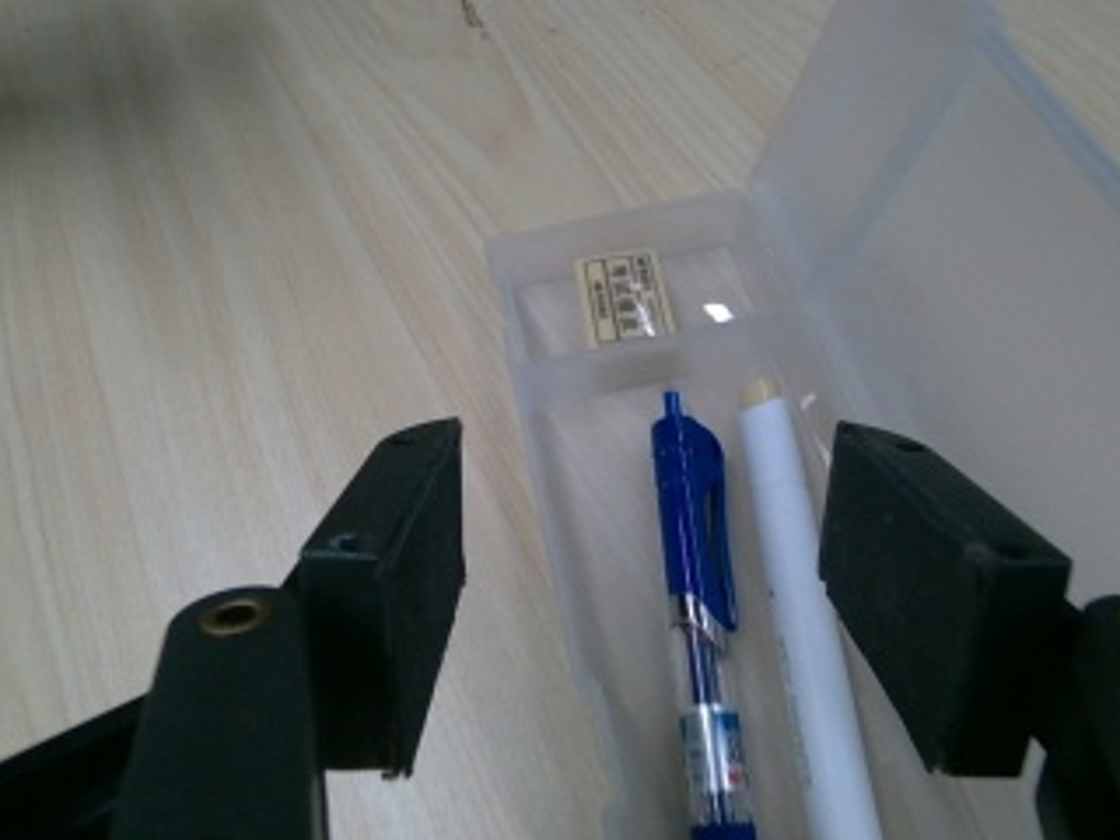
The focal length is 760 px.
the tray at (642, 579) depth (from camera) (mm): 173
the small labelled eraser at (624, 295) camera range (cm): 19.8
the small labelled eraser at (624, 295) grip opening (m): 0.021
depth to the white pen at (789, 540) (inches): 6.4
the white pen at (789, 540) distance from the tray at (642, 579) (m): 0.034
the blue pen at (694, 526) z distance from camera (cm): 16.7
